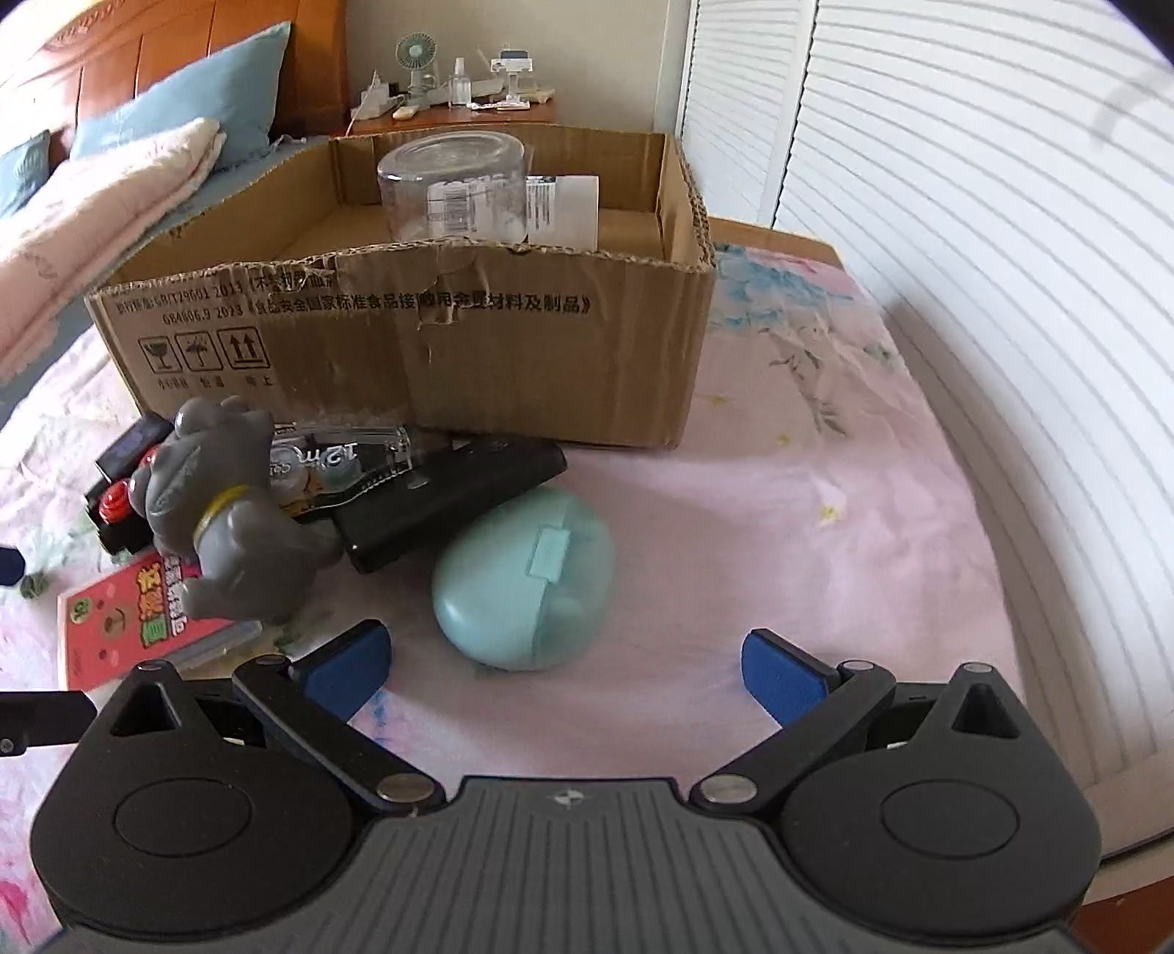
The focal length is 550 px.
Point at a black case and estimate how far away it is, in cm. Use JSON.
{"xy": [448, 500], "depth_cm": 14.7}
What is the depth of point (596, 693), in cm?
14.2
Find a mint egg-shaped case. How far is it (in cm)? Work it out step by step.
Location: (525, 580)
Edges: (440, 628), (613, 545)
Apparent size = √((613 − 440)² + (628 − 545)²) = 192 px
True size ≈ 5.3 cm
Depth = focal length × true size ÷ apparent size = 550 × 5.3 ÷ 192 = 15.2 cm
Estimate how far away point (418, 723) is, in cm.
13.4
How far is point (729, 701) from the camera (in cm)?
14.0
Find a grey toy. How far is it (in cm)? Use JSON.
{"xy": [228, 514], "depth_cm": 12.4}
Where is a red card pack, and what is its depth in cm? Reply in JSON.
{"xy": [133, 617], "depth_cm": 13.6}
